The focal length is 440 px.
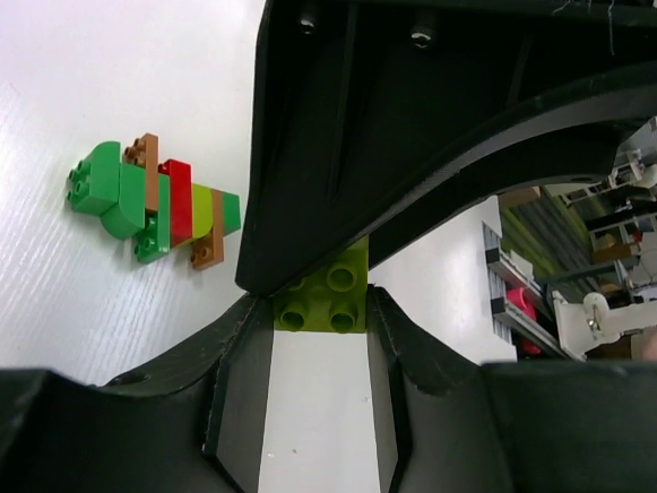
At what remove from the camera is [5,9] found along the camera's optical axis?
321 mm

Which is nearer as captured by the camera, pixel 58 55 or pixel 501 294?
pixel 58 55

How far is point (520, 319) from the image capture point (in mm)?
838

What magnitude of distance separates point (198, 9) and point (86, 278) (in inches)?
12.60

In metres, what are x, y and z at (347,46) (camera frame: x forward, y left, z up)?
(0.105, -0.005, 0.048)

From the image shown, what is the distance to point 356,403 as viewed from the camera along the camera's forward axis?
469 mm

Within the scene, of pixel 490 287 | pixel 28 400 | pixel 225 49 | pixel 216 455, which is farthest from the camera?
pixel 490 287

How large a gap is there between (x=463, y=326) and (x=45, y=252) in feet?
1.940

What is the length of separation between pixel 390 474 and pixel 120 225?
0.954 feet

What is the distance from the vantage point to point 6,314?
27.0 centimetres

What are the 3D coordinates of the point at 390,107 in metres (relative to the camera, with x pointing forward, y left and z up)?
(0.109, -0.015, 0.034)

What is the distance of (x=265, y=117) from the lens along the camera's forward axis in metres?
0.119

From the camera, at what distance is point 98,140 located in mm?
345

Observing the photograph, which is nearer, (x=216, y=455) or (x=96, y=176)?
(x=216, y=455)

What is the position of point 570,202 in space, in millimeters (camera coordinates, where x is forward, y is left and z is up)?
(5243, -2926, 526)

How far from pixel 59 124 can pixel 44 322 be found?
0.145 metres

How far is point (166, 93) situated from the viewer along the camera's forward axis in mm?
407

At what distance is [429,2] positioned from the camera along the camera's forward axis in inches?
3.62

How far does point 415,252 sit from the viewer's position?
26.03 inches

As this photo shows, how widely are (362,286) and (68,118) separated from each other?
30.2 cm

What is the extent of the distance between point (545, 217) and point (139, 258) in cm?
481.8

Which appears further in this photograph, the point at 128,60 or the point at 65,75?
the point at 128,60

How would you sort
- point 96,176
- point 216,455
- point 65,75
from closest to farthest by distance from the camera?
point 216,455 < point 96,176 < point 65,75
